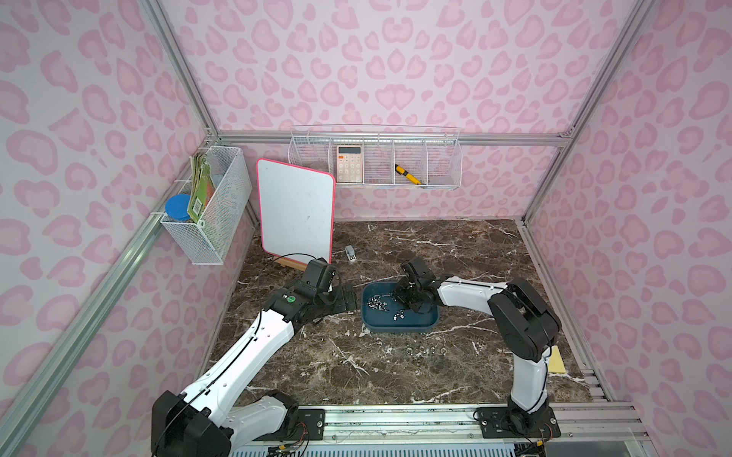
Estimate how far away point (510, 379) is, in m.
0.823
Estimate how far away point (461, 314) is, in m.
0.949
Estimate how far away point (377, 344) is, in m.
0.891
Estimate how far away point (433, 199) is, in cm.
119.9
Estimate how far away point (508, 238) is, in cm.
116.4
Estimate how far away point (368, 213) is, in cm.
125.5
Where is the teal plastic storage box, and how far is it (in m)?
(382, 311), 0.958 m
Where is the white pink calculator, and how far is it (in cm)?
(349, 158), 96.3 cm
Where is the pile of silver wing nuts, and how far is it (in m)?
(375, 302), 0.970 m
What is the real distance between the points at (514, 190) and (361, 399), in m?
0.964
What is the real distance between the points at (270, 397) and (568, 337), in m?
0.889
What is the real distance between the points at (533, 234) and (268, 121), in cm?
113.9
